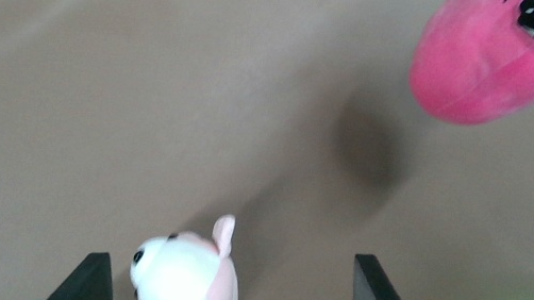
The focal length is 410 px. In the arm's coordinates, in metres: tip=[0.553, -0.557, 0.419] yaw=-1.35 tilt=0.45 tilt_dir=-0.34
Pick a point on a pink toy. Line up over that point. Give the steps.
Pink toy: pixel (505, 38)
Going straight down, the gripper lands at: (184, 261)
Gap right in the picture ~ 0.264 m
Gap up in the picture ~ 0.186 m
Picture right, in the arm's axes = (cos(yaw), sin(yaw)) = (cos(-1.35), sin(-1.35)) = (0.219, -0.976)
Picture up, in the arm's axes = (-sin(yaw), cos(yaw)) = (0.976, 0.219)
Move = gap right * picture right + gap up * picture up = 0.264 * (0.219, -0.976) + 0.186 * (0.976, 0.219) = (0.239, -0.217) m
Target = tip + move = (0.553, -0.557) + (0.239, -0.217) = (0.792, -0.774) m
Length of the move = sqrt(0.239**2 + (-0.217)**2) = 0.323 m
Already lined up (within 0.02 m)? 0.323 >= 0.02, so no
